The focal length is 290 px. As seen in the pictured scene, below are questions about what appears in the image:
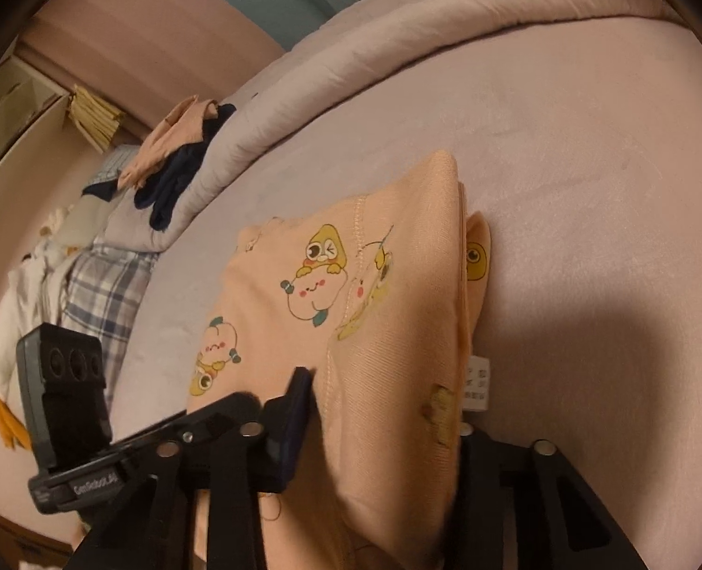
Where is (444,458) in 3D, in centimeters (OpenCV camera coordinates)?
(2.4, 4.5, 6.2)

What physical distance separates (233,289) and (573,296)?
171 millimetres

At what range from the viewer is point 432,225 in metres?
0.08

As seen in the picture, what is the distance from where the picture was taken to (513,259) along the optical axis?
0.10 m

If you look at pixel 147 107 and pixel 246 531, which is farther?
pixel 147 107

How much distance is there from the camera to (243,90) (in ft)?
2.46

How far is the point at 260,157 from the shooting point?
42.5 cm

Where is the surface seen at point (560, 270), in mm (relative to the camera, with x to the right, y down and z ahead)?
(75, -6, 83)

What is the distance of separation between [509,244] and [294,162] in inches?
10.51

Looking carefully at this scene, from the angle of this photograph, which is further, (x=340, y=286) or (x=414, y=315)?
(x=340, y=286)

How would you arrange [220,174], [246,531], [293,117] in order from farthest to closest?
1. [220,174]
2. [293,117]
3. [246,531]

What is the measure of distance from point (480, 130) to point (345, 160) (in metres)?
0.12

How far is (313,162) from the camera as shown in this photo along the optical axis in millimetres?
265

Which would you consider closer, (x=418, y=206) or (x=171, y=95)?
(x=418, y=206)

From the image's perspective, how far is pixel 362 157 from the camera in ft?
0.68

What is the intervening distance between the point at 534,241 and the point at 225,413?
0.16 metres

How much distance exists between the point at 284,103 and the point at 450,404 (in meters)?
0.39

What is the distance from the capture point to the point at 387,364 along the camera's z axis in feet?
0.24

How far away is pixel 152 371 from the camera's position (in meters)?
0.34

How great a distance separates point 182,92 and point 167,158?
2.663 ft

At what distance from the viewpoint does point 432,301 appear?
76mm

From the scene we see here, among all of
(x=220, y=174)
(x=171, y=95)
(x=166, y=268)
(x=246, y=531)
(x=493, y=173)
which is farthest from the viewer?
(x=171, y=95)

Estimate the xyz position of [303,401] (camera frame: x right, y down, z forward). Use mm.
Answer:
(-17, 41, 94)
